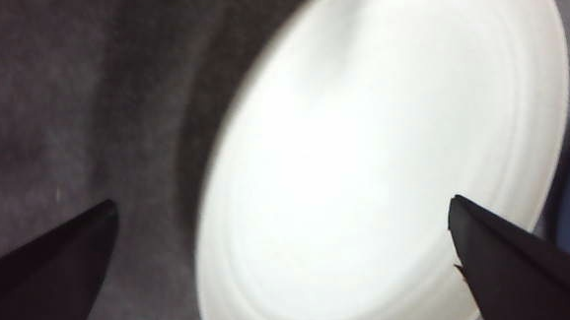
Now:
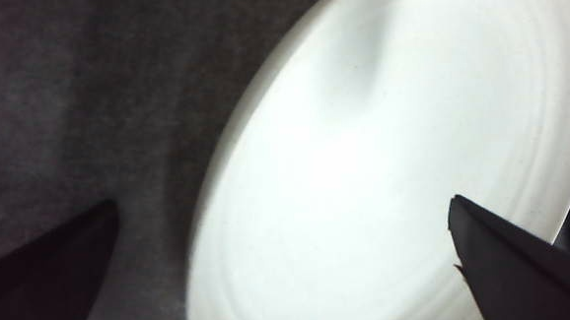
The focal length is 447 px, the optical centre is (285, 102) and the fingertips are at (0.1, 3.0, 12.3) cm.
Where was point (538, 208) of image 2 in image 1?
[515, 202]
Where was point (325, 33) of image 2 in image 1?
[307, 34]
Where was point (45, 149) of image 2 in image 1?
[79, 116]
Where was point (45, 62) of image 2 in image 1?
[82, 41]
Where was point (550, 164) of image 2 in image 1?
[525, 162]
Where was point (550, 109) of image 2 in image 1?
[523, 110]
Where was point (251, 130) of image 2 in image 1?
[245, 123]
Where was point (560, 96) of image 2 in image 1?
[531, 97]
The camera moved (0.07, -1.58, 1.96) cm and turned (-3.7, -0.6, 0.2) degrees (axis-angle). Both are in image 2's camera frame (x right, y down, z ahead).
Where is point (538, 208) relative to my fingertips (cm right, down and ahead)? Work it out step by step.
Match in image 1: (515, 202)
Lens distortion: small
Without the rotation = (515, 202) rotated by (3.7, 0.6, -0.2) degrees = (518, 172)
Parallax in y = 172 - 208 = -36 px
Pixels from centre = 172 - 102 = 70 px
Depth = (focal length · move down - pixels from centre · move ahead) / parallax = (447 · (-1.58) - 70 · 1.96) / (-36) = (-706.26 - 137.2) / (-36) = -843.46 / (-36) = 23.4 cm
Right of the camera = (x - centre x) · depth / focal length = (538 - 285) · 23.4 / 447 = 13.2 cm
Down from the camera = (y - centre y) · depth / focal length = (208 - 102) · 23.4 / 447 = 5.5 cm
Offset = (right, down, depth) - fingertips = (13.2, 5.5, 23.4) - (0.1, 3.0, 12.3) = (13.1, 2.5, 11.1) cm
Between the fingers? no
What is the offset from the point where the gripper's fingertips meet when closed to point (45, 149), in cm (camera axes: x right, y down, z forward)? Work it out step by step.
Match in image 1: (79, 116)
Lens distortion: small
Without the rotation = (79, 116) rotated by (3.7, 0.6, -0.2) degrees = (85, 88)
Parallax in y = 88 - 149 = -61 px
Pixels from centre = 88 - 102 = -14 px
Depth = (focal length · move down - pixels from centre · move ahead) / parallax = (447 · (-1.58) - (-14) · 1.96) / (-61) = (-706.26 - (-27.44)) / (-61) = -678.82 / (-61) = 11.1 cm
Right of the camera = (x - centre x) · depth / focal length = (45 - 285) · 11.1 / 447 = -6.0 cm
Down from the camera = (y - centre y) · depth / focal length = (149 - 102) · 11.1 / 447 = 1.2 cm
Offset = (right, down, depth) - fingertips = (-6.0, 1.2, 11.1) - (0.1, 3.0, 12.3) = (-6.1, -1.8, -1.2) cm
Between the fingers? no
